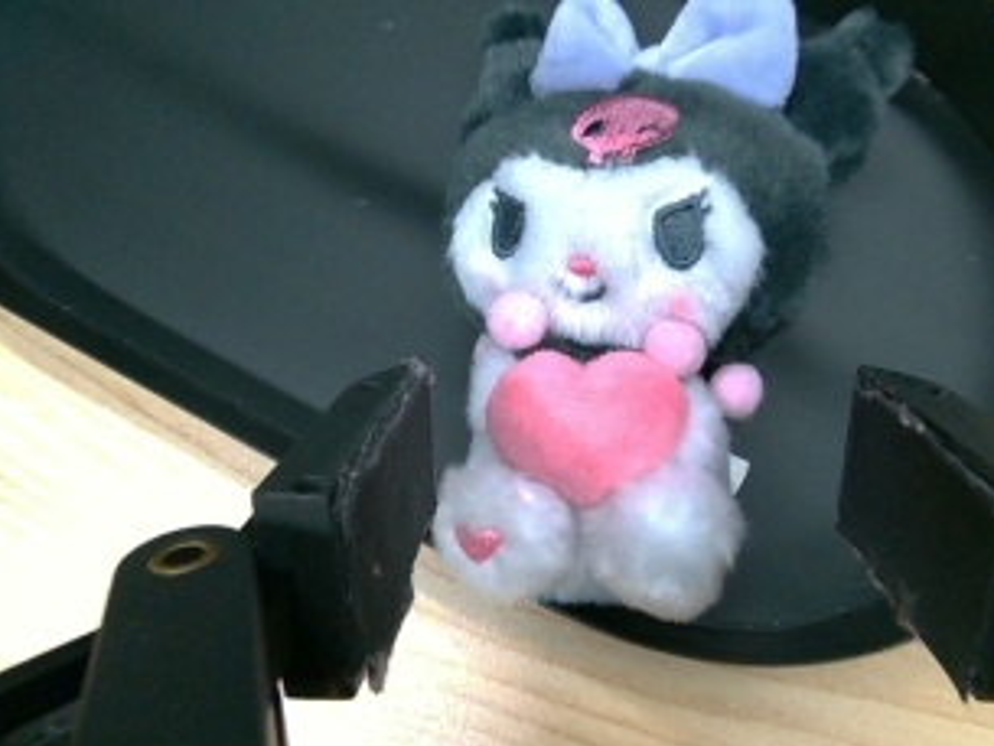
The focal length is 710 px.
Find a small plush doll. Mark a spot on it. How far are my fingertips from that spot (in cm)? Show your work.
Where the fingertips would meet: pixel (638, 431), depth ≈ 11.2 cm
Small plush doll: pixel (653, 157), depth ≈ 12.4 cm
Forward = object depth - fingertip depth = 12.4 - 11.2 = 1.2 cm
Right of the fingertips ≈ 0.4 cm
Down from the fingertips ≈ -4.7 cm
Distance = sqrt(forward^2 + right^2 + down^2) = sqrt(1.2^2 + 0.4^2 + (-4.7)^2) = 4.9 cm
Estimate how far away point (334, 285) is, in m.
0.168
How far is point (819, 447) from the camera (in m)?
0.158
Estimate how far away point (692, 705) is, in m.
0.151
